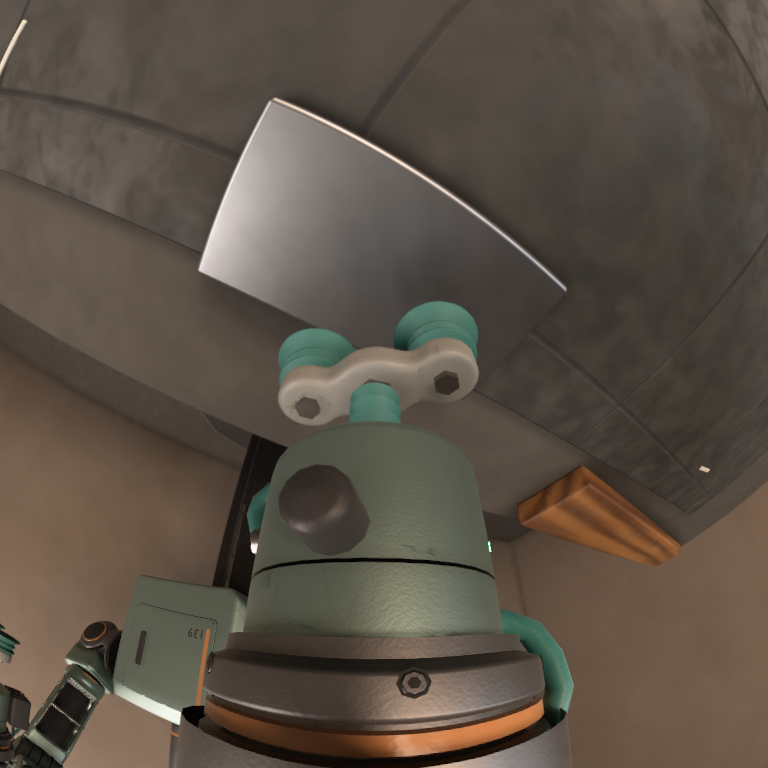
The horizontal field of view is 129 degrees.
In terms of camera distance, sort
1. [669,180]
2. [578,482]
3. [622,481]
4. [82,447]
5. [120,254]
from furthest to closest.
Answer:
1. [82,447]
2. [622,481]
3. [578,482]
4. [120,254]
5. [669,180]

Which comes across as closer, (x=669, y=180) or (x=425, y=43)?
(x=425, y=43)

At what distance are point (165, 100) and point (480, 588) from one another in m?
0.243

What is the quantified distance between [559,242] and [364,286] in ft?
0.401

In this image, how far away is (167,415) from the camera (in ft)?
4.544

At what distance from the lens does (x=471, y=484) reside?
6.9 cm

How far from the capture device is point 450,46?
0.108 meters

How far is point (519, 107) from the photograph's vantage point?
0.128m

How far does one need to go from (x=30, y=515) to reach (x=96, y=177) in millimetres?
1587

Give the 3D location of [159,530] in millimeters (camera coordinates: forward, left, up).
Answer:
(1162, 969, -632)

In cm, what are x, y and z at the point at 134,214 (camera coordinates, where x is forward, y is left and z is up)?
(15.5, 15.6, 10.6)

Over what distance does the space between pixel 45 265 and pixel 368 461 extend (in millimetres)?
314

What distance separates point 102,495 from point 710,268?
6.038ft

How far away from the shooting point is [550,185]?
0.509ft

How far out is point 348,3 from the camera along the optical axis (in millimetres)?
91

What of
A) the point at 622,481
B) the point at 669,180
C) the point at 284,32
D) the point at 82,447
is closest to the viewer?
the point at 284,32

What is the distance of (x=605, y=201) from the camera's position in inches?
6.18

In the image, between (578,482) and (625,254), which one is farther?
(578,482)

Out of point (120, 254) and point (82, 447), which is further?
point (82, 447)

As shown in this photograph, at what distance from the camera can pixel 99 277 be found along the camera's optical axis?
18.5cm

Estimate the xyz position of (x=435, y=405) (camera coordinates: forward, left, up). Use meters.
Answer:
(0.272, -0.041, -0.017)

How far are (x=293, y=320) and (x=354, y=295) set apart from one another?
5.4 cm

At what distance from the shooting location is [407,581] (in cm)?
4.4
